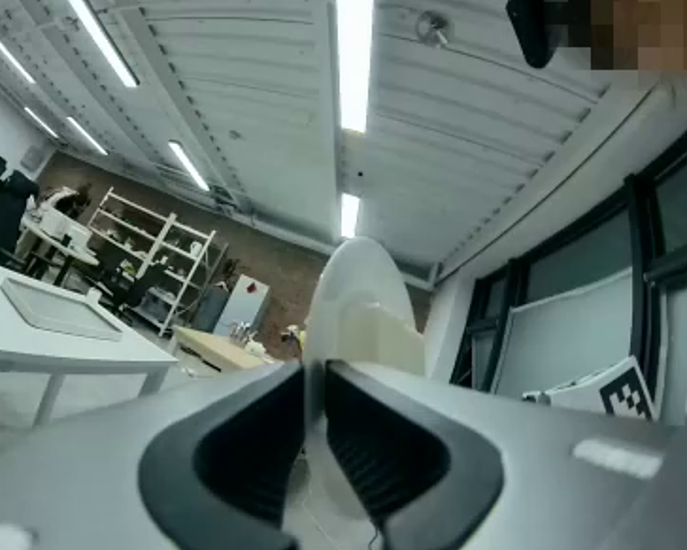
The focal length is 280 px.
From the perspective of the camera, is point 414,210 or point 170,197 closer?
point 414,210

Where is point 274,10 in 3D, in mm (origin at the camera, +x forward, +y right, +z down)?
(1268, -398, -1615)

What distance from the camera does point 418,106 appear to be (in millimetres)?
1722

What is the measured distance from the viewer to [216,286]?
387.6 centimetres

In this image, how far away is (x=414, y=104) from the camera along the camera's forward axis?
1.713 meters

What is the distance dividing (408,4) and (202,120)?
2.531 meters

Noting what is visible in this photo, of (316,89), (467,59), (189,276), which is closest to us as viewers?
(467,59)

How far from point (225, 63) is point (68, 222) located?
195.9 cm

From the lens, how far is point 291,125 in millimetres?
2339

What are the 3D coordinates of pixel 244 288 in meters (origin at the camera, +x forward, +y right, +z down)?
(3.866, -1.375, 0.208)

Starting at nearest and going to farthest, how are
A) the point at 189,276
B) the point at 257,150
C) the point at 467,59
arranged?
the point at 467,59 → the point at 257,150 → the point at 189,276

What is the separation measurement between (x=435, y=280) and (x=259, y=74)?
3423mm

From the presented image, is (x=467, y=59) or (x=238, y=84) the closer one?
(x=467, y=59)

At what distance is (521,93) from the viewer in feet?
4.402

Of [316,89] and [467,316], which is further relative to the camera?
[467,316]

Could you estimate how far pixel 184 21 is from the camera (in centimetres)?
143.4

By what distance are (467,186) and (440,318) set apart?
6.080 ft

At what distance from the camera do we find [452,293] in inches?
138.44

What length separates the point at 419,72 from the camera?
1456mm

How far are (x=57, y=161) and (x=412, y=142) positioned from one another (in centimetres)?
655.2

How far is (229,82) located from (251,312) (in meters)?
2.855

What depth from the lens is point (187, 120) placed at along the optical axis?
2494mm

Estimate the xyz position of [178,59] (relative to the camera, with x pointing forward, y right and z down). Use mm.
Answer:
(1832, -1457, -1878)
